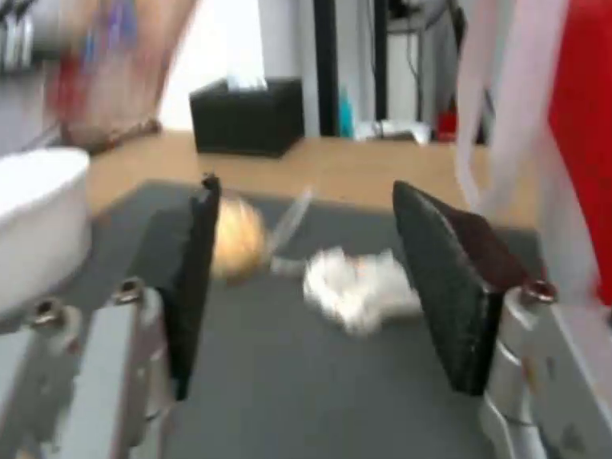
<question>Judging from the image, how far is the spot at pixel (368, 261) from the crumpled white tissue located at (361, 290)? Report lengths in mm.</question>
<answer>Just about 84 mm.</answer>
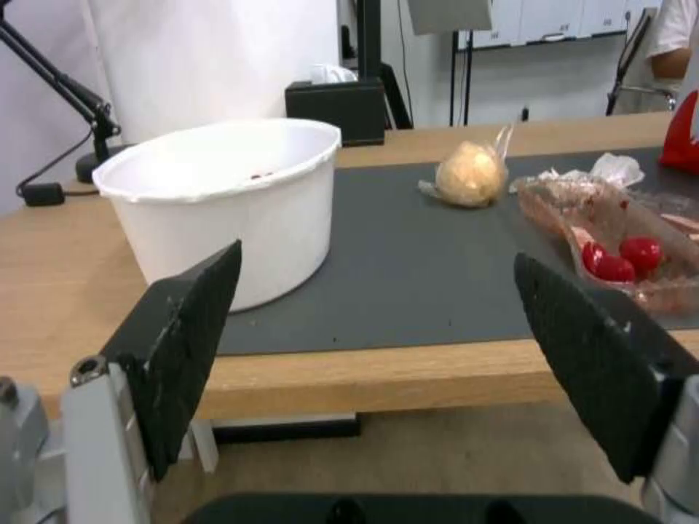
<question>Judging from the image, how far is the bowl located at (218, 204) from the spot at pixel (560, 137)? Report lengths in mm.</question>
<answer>Just about 695 mm.</answer>
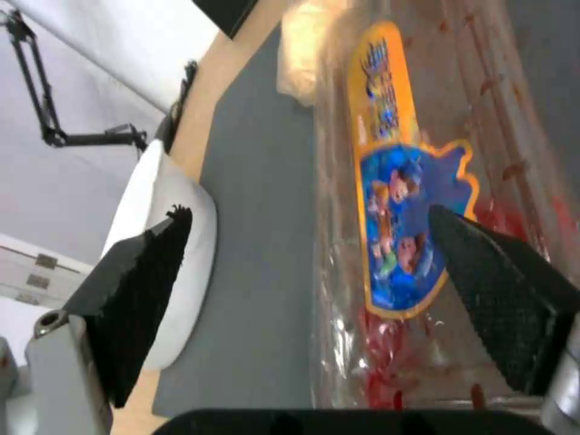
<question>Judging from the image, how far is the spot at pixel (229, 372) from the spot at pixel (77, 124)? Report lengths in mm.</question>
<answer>Just about 980 mm.</answer>
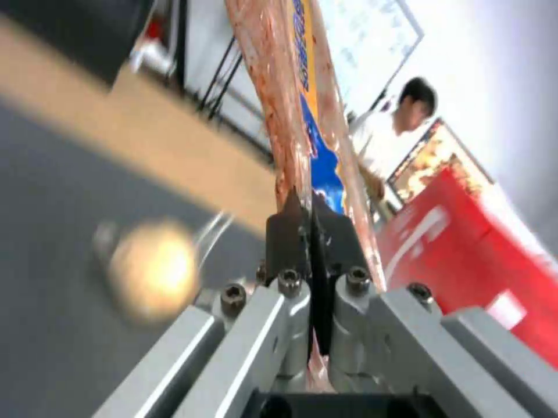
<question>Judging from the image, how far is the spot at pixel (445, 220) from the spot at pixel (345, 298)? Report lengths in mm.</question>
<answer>Just about 318 mm.</answer>
